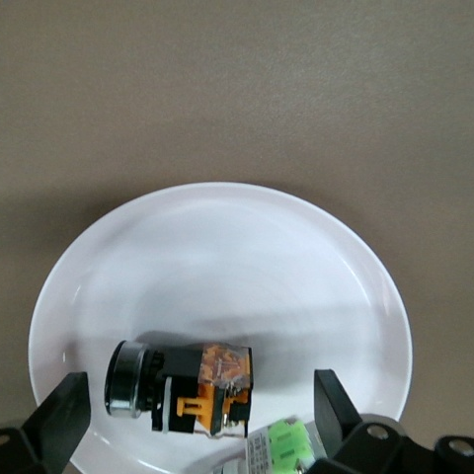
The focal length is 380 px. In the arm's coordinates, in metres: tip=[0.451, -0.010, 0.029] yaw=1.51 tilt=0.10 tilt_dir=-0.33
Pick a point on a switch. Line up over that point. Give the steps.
Switch: at (186, 386)
Where the gripper would land: (202, 364)
Gap right in the image ≈ -0.008 m
Gap up in the image ≈ -0.007 m
Image right, in the arm's axes = (cos(yaw), sin(yaw)) = (cos(1.51), sin(1.51)) = (0.061, 0.998)
Image up, in the arm's axes = (-sin(yaw), cos(yaw)) = (-0.998, 0.061)
Move = gap right · image right + gap up · image up = -0.008 · (0.061, 0.998) + (-0.007) · (-0.998, 0.061) = (0.006, -0.008) m
New position = tip + move = (0.451, -0.010) + (0.006, -0.008) = (0.457, -0.018) m
Distance to move = √(0.006² + (-0.008)²) = 0.010 m
Lined up before moving (within 0.02 m)? 0.010 < 0.02, so yes
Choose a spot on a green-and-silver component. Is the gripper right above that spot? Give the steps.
Green-and-silver component: at (277, 444)
Where the gripper would land: (202, 364)
Gap right in the image ≈ 0.036 m
Gap up in the image ≈ -0.053 m
Image right, in the arm's axes = (cos(yaw), sin(yaw)) = (cos(1.51), sin(1.51)) = (0.061, 0.998)
Image up, in the arm's axes = (-sin(yaw), cos(yaw)) = (-0.998, 0.061)
Move = gap right · image right + gap up · image up = 0.036 · (0.061, 0.998) + (-0.053) · (-0.998, 0.061) = (0.055, 0.033) m
New position = tip + move = (0.451, -0.010) + (0.055, 0.033) = (0.506, 0.023) m
Distance to move = √(0.055² + 0.033²) = 0.064 m
Lined up (within 0.02 m)? 0.064 ≥ 0.02, so no
